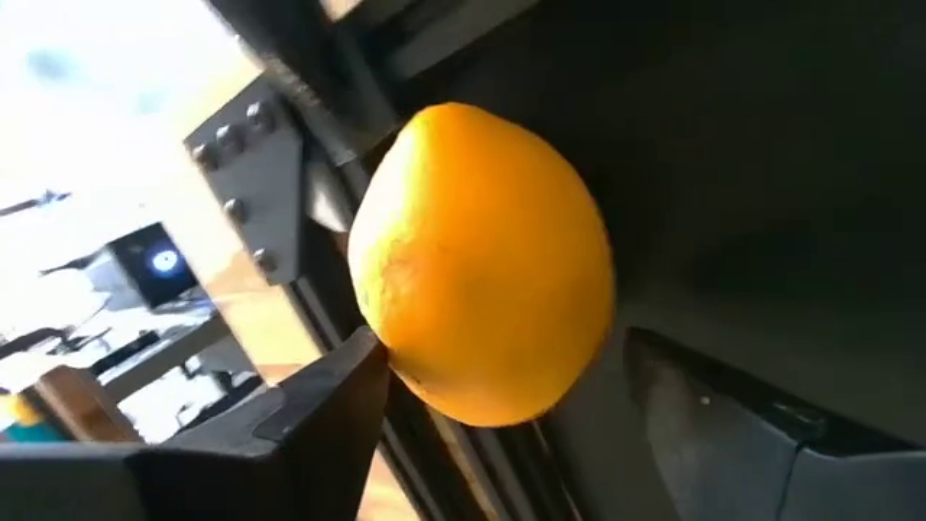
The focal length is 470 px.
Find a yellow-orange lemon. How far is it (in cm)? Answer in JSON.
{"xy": [482, 261], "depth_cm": 8.2}
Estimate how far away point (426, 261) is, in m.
0.08
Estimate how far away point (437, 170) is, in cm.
8.2
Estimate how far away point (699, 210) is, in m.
0.09
